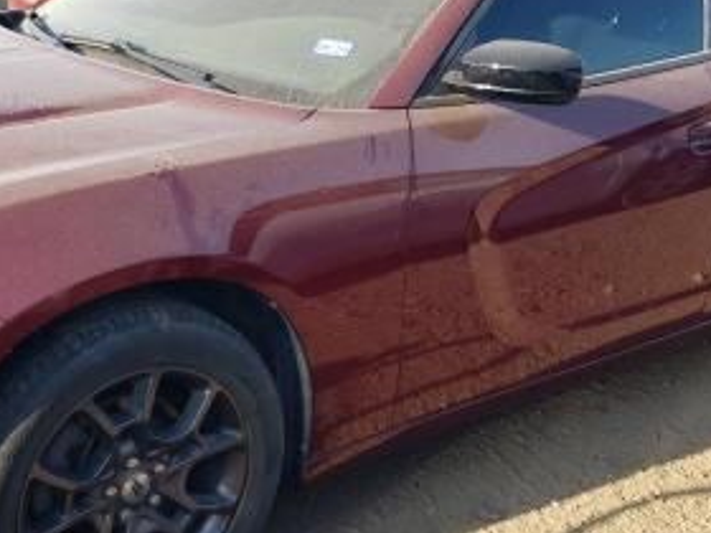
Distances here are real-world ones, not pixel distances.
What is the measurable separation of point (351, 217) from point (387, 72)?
411mm

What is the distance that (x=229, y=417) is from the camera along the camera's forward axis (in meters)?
2.82

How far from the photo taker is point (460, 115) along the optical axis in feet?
10.2

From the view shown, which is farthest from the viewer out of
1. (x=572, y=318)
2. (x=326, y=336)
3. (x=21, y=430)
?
(x=572, y=318)

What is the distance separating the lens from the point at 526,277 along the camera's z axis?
3282mm

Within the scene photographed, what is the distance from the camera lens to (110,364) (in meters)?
2.53

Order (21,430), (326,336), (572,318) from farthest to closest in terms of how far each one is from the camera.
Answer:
(572,318) → (326,336) → (21,430)

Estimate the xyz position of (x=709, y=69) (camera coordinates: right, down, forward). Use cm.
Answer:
(97, -54, 369)

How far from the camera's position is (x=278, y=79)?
3144mm

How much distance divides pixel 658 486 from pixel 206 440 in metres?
1.46

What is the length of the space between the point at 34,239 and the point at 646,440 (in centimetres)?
215

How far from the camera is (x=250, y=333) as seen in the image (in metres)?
2.88

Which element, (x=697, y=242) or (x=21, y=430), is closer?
(x=21, y=430)

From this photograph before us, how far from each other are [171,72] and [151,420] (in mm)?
948

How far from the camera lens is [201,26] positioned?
3.43 meters

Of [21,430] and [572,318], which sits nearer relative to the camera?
[21,430]

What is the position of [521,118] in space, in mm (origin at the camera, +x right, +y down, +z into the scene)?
(397, -355, 3198)

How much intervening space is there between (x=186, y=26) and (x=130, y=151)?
0.84m

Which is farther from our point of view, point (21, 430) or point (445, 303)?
point (445, 303)

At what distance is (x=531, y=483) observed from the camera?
11.8ft

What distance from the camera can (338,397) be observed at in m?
3.00

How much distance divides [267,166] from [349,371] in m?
0.53

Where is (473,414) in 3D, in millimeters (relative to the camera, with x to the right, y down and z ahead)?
(301, 382, 3365)
